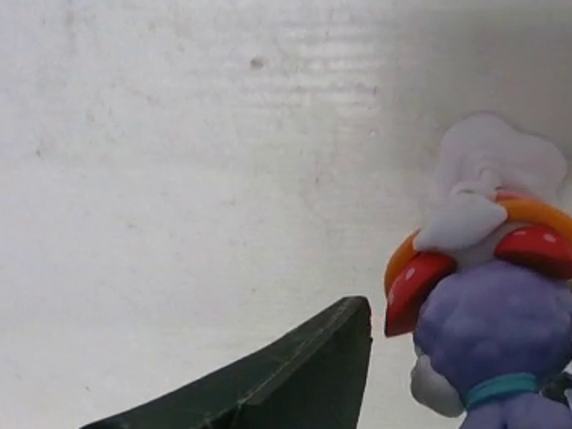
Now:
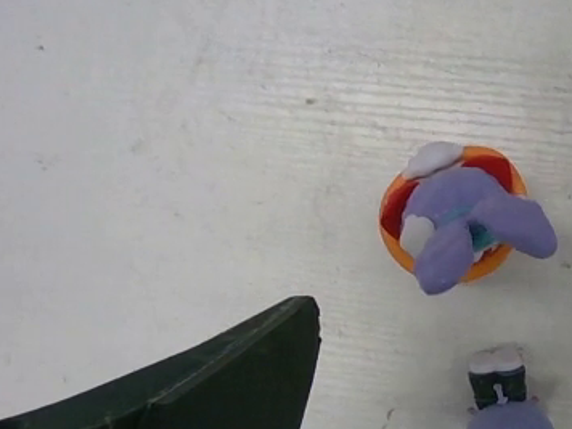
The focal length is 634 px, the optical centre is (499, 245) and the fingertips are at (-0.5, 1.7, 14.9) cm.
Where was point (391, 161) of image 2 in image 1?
[395, 134]
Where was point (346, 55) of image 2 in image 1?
out of view
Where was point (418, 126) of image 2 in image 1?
[426, 83]
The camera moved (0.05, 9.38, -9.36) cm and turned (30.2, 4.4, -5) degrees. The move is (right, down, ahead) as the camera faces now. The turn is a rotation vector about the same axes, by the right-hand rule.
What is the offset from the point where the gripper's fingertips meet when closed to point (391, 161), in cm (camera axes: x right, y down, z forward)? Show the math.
In image 1: (395, 134)
Lens distortion: small
With the camera's turn undone = (395, 134) rotated by (-30.2, -4.4, 5) degrees = (332, 468)
Parallax in y = 468 - 161 = 307 px
Pixels from centre = 468 - 245 = 223 px
Depth = (focal length · move down - pixels from centre · move ahead) / parallax = (634 · 9.38 - 223 · (-9.36)) / 307 = (5946.92 - (-2087.28)) / 307 = 8034.2 / 307 = 26.2 cm
Right of the camera = (x - centre x) · depth / focal length = (391 - 499) · 26.2 / 634 = -4.5 cm
Down from the camera = (y - centre y) · depth / focal length = (161 - 245) · 26.2 / 634 = -3.5 cm
From the fingertips = (right, down, depth) - fingertips = (-4.5, -3.5, 26.2) - (-0.5, 1.7, 14.9) = (-4.0, -5.2, 11.3) cm
Between the fingers? no
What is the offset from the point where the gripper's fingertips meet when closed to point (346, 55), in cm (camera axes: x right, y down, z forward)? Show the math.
In image 1: out of view, so can't triangulate
Depth by eye ≈ 25.8 cm
Right of the camera = (x - centre x) · depth / focal length = (346 - 499) · 25.8 / 634 = -6.2 cm
Down from the camera = (y - centre y) · depth / focal length = (55 - 245) · 25.8 / 634 = -7.7 cm
From the fingertips = (right, down, depth) - fingertips = (-6.2, -7.7, 25.8) - (-0.5, 1.7, 14.9) = (-5.7, -9.4, 10.9) cm
Between the fingers? no
